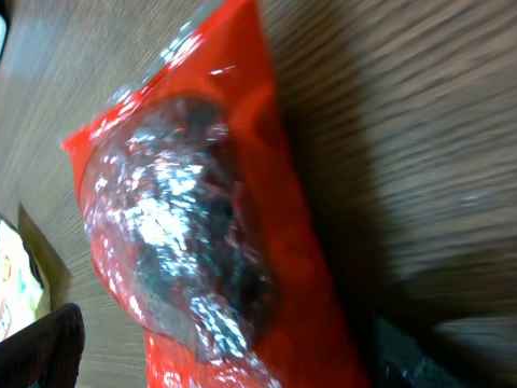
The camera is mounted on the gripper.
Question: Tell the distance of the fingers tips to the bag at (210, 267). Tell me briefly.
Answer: Straight-line range from the fingertips to the bag at (210, 267): 1.9 cm.

